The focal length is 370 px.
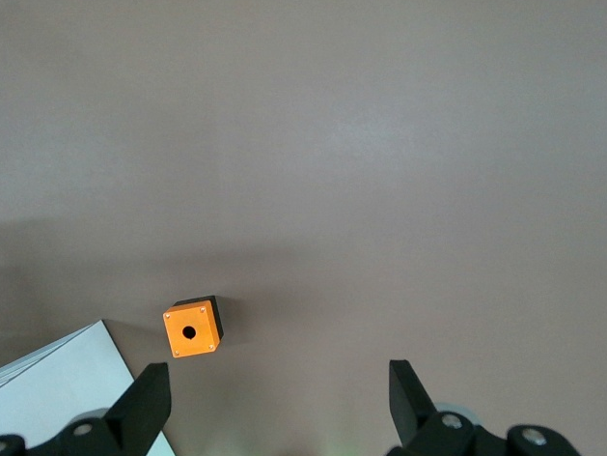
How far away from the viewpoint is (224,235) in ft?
2.102

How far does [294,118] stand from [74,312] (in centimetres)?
51.7

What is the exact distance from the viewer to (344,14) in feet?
1.940

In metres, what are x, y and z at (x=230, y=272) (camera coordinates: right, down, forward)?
(-0.127, 0.078, 0.648)

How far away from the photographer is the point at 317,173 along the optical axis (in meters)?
0.624

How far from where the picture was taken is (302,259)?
0.643 meters

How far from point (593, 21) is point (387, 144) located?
14.51 inches

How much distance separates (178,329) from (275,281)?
0.176 m

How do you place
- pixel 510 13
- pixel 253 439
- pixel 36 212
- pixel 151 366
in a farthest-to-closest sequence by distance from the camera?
pixel 253 439 > pixel 36 212 > pixel 510 13 > pixel 151 366

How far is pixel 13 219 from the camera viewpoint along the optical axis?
643 mm

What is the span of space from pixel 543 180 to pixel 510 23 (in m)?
0.256

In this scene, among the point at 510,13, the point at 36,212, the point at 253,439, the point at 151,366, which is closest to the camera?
the point at 151,366

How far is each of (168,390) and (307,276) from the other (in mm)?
500

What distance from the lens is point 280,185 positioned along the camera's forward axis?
628 millimetres

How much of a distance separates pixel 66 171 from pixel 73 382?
0.341 meters

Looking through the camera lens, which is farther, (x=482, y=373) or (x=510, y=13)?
(x=482, y=373)

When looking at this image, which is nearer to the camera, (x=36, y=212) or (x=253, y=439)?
(x=36, y=212)

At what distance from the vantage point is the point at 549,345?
654 mm

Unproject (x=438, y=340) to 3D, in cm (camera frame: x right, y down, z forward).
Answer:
(23.9, 19.9, 65.7)

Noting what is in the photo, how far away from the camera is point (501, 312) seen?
2.126 feet

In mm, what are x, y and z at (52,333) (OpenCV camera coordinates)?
(-452, 191, 666)

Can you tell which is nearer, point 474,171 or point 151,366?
point 151,366

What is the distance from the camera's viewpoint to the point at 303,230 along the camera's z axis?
637mm
